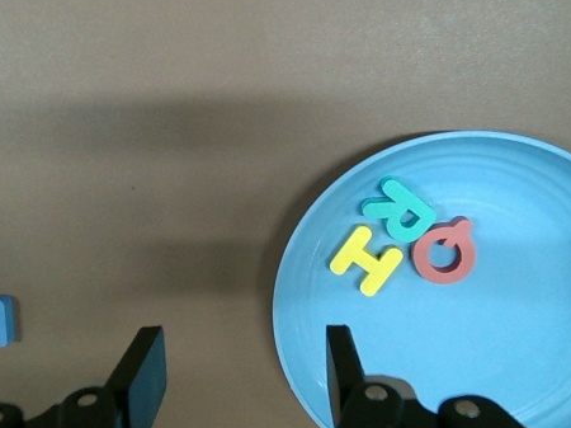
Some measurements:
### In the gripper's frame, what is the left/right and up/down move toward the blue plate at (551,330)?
Right: 16.1 cm, down: 4.1 cm

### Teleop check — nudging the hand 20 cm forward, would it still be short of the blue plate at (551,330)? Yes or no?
No

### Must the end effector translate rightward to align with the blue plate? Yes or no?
Yes

